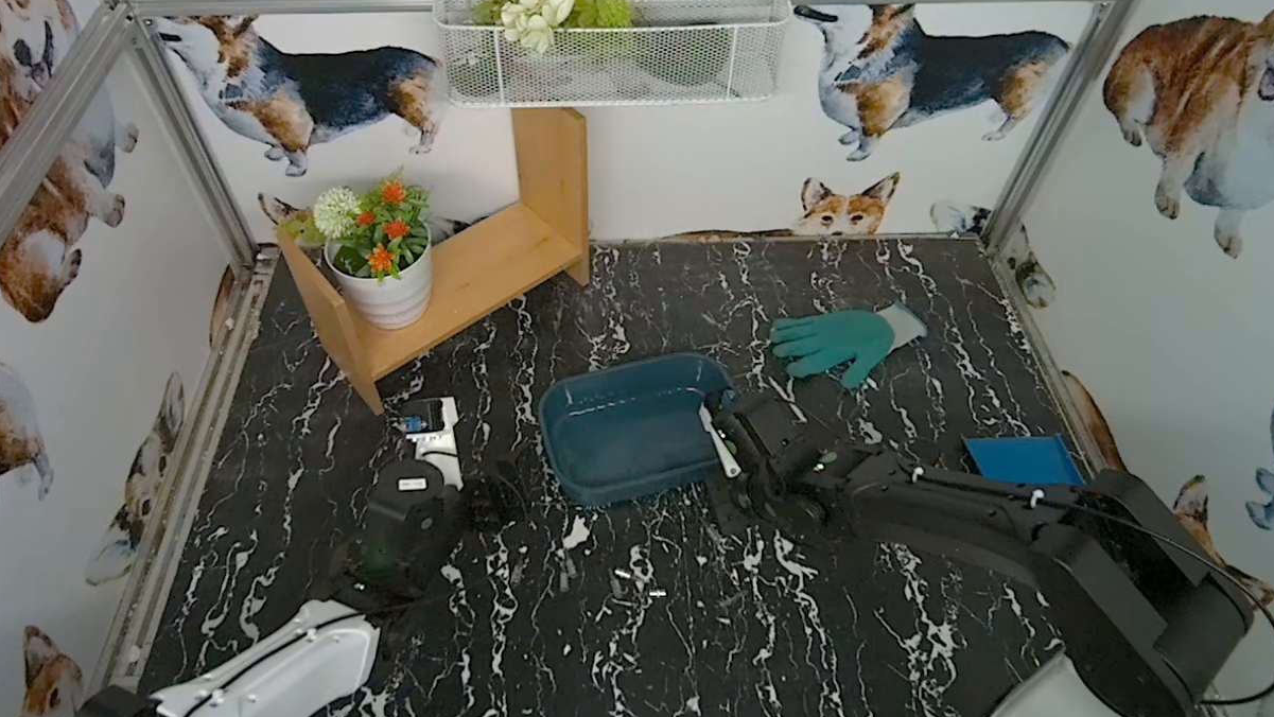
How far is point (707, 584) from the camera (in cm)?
89.6
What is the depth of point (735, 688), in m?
0.828
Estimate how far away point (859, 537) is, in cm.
65.0
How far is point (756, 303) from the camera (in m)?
1.171
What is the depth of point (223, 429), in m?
1.039
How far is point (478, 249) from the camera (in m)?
1.175
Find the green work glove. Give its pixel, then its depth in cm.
(860, 343), 110.1 cm
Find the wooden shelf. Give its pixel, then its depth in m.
(491, 259), 1.162 m
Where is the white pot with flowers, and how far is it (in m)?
(377, 240), 0.944 m
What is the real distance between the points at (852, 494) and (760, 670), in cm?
31.4
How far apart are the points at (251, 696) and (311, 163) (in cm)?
82.8
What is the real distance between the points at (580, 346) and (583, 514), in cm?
25.7
